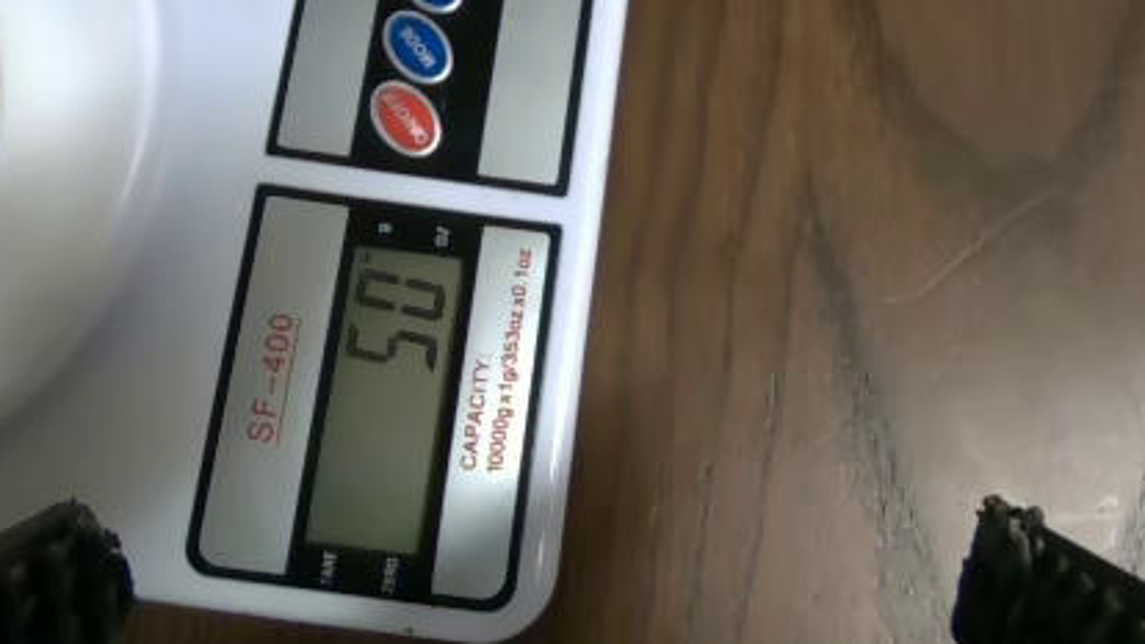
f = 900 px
| required jaw opening for the display near (396, 322) | 2.0 centimetres |
| 3D dist the white scale near (239, 344) to the display near (396, 322) | 2.8 centimetres |
| camera depth of the display near (396, 322) | 16.0 centimetres |
| the display near (396, 322) size along longest axis | 5.1 centimetres |
